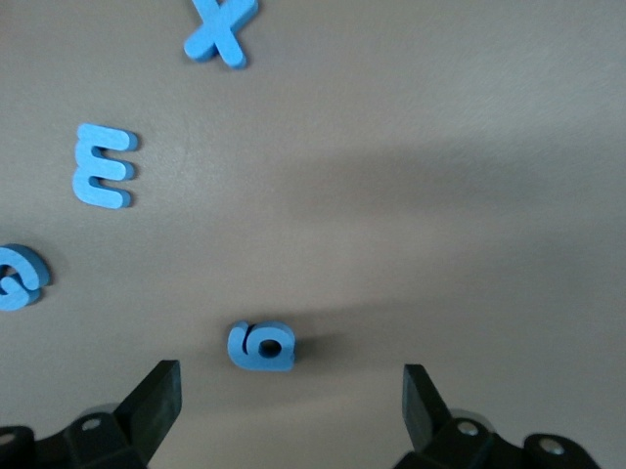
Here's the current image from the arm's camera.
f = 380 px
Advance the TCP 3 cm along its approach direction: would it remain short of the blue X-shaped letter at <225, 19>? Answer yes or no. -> no
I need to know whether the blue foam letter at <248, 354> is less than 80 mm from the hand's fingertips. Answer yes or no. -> yes
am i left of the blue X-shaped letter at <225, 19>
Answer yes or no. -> no
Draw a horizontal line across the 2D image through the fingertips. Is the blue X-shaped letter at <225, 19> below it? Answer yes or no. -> no
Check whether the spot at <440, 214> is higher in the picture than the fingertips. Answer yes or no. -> yes
